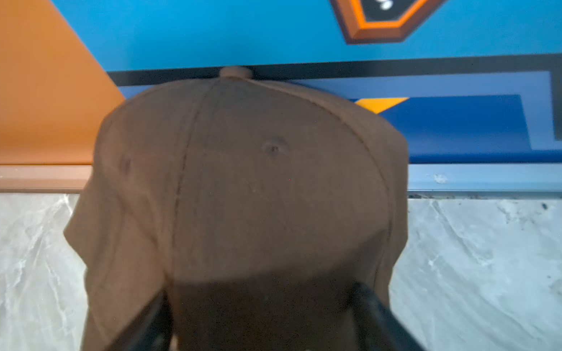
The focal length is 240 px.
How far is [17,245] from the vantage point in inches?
6.19

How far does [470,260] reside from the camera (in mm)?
156

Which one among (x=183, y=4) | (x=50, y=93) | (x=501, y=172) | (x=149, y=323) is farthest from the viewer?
(x=501, y=172)

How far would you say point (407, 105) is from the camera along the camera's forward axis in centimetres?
14.7

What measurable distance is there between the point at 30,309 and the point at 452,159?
0.299 m

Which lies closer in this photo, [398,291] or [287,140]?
[287,140]

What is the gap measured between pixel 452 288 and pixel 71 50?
0.765 ft

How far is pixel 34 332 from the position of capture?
138 millimetres

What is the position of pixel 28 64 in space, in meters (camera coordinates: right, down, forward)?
(-0.129, -0.053, 0.111)

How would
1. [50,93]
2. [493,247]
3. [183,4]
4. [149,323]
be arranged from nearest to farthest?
[149,323], [183,4], [50,93], [493,247]

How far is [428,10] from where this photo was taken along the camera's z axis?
0.323ft

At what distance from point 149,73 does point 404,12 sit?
0.121 meters

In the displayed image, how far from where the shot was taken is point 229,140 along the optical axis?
8.0 cm

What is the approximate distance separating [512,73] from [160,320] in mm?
184

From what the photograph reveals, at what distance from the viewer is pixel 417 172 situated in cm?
18.5

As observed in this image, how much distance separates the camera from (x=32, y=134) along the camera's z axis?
0.536 feet

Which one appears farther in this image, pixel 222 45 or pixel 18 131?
pixel 18 131

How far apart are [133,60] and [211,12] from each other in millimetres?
49

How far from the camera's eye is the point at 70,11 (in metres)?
0.090

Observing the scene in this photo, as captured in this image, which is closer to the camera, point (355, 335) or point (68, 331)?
point (355, 335)

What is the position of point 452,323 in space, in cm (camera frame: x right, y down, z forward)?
(9.1, 7.4, 14.3)

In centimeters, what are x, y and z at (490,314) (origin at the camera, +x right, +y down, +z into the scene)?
(11.3, 7.0, 14.5)

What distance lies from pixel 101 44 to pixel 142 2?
1.29 inches
